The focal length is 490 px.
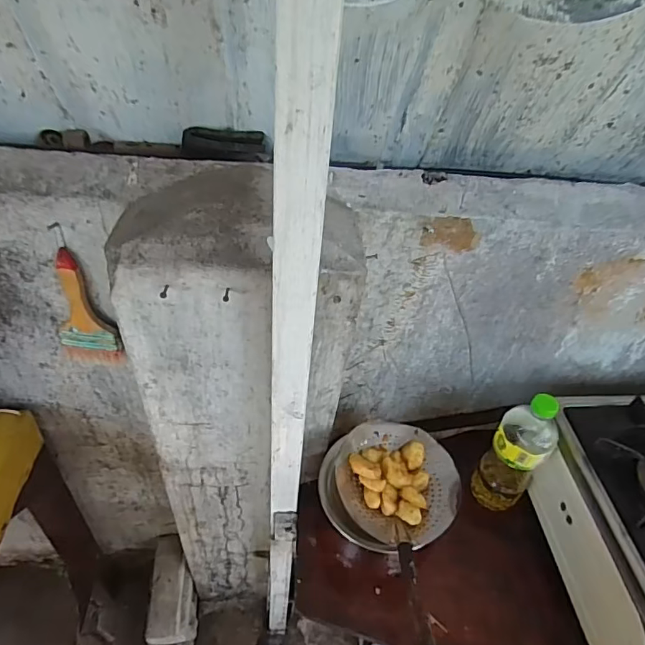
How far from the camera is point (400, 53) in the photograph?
19.83 inches

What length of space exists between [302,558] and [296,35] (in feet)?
2.20

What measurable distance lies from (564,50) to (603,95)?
10.2 centimetres

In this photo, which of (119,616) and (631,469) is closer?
(631,469)

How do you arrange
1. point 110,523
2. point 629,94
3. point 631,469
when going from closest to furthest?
point 629,94, point 631,469, point 110,523

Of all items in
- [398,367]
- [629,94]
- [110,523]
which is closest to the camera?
[629,94]

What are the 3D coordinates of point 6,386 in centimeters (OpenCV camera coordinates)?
(-50.6, 10.2, 78.0)

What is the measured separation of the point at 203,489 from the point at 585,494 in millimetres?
580

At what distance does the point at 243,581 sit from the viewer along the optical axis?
114.3 cm

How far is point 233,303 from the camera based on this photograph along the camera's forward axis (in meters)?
0.53

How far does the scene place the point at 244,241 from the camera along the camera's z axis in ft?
1.63

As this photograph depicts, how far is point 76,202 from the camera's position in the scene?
22.20 inches

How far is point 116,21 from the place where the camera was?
0.46m

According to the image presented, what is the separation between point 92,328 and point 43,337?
9.0 centimetres

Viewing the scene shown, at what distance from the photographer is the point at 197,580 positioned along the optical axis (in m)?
1.11

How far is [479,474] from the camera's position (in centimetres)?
76.9

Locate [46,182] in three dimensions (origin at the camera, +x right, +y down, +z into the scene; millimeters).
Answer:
(-315, -160, 555)

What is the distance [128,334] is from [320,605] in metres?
0.45

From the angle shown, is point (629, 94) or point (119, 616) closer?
point (629, 94)

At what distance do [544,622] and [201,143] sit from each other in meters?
0.79

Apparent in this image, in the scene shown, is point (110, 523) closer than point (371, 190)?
No

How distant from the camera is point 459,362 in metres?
0.79

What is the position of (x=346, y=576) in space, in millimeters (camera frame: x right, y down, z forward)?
(34, 364, 698)
